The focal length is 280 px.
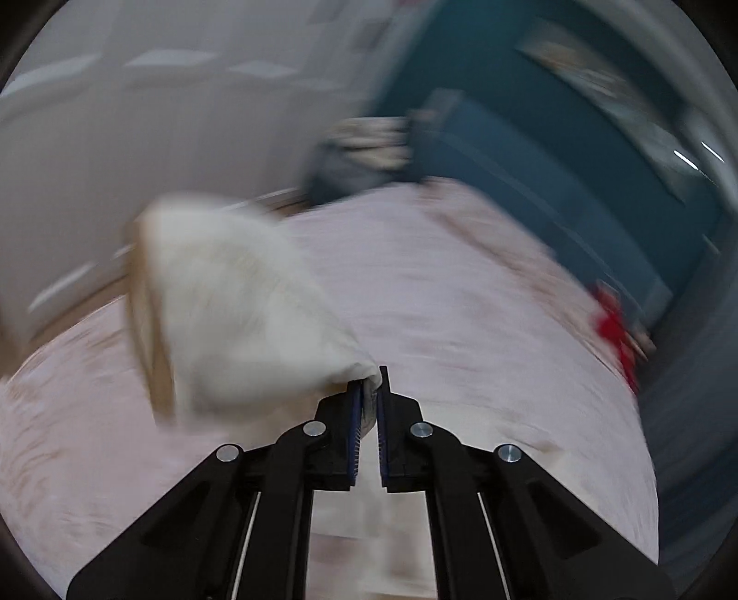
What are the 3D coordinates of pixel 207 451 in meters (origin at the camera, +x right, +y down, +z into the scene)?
(-0.166, 0.156, 0.228)

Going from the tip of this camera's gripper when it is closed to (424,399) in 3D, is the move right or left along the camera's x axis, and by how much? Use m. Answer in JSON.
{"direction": "right", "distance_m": 0.089}

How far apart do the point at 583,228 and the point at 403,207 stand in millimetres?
1109

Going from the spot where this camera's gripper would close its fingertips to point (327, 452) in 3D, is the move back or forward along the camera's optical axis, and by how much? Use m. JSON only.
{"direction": "back", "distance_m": 0.062}

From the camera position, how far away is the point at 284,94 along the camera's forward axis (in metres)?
0.954

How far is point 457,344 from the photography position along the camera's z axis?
57.7cm

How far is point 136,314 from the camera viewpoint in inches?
4.54

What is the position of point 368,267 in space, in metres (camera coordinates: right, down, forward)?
(0.000, -0.070, 0.622)

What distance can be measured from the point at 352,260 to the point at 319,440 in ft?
1.825

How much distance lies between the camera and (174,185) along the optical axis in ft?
2.594

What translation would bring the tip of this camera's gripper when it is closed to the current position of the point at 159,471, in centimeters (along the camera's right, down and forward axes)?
(-20.5, 13.4, 5.2)

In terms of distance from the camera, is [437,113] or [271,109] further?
[437,113]

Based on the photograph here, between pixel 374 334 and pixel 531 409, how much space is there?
0.408 m

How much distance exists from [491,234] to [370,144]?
0.816 metres

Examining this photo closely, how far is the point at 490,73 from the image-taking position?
45.36 inches

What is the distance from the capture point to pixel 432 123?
1.314m

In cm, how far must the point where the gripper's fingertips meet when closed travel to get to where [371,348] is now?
32.7

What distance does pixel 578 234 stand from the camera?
126.8cm

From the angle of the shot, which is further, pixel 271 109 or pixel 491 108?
pixel 491 108

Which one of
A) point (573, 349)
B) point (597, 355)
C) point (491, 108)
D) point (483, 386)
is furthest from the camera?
point (491, 108)

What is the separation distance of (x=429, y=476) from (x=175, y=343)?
122 millimetres

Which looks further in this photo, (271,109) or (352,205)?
(271,109)

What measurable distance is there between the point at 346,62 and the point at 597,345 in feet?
6.313

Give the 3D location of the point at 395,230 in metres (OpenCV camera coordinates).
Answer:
(0.081, -0.211, 0.845)

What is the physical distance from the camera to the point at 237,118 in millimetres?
846

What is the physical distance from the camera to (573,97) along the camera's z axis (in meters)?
1.013

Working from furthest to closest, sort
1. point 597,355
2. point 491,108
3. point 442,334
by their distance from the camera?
point 491,108 > point 597,355 > point 442,334
